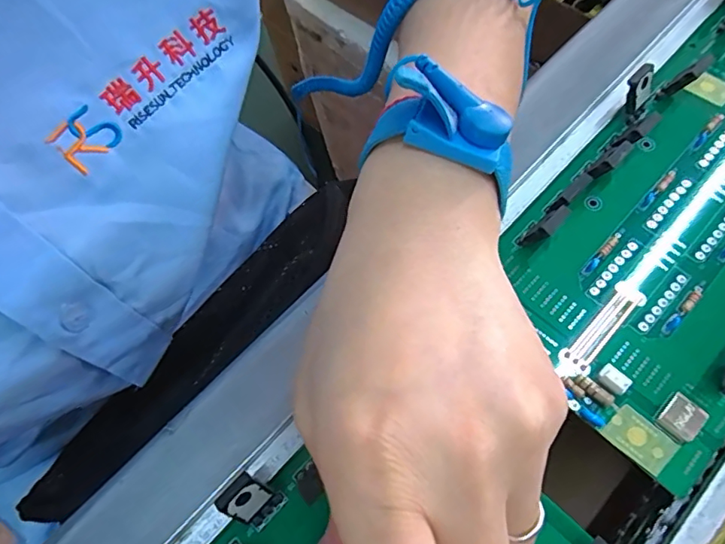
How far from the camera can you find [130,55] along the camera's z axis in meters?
0.210

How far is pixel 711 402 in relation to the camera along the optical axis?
0.204 m

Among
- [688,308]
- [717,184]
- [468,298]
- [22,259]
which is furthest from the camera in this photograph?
[717,184]

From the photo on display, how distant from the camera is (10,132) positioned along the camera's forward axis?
0.193 metres

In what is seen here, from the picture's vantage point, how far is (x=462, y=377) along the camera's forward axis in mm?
126

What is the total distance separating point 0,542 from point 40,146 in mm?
643

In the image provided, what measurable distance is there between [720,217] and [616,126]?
0.226ft

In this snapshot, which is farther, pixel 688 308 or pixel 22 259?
pixel 688 308

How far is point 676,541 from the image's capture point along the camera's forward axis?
0.182 metres

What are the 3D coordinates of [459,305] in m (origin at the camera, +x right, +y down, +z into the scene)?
(0.027, 0.009, 0.140)

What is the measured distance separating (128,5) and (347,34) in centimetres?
50.0

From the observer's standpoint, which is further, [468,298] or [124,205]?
[124,205]

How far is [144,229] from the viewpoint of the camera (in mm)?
225

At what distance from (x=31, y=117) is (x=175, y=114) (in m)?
0.050

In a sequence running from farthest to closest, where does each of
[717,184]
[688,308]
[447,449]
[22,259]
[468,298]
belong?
[717,184], [688,308], [22,259], [468,298], [447,449]

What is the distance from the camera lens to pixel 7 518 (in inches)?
15.53

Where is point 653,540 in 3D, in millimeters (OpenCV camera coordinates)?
(110, 102, 188)

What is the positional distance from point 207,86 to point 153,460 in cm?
15.4

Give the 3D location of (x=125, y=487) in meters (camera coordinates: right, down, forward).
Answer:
(-0.092, 0.085, 0.209)

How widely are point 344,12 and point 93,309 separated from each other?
1.795 ft

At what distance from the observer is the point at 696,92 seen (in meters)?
0.270

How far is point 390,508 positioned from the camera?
0.361 feet

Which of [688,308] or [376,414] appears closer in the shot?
[376,414]
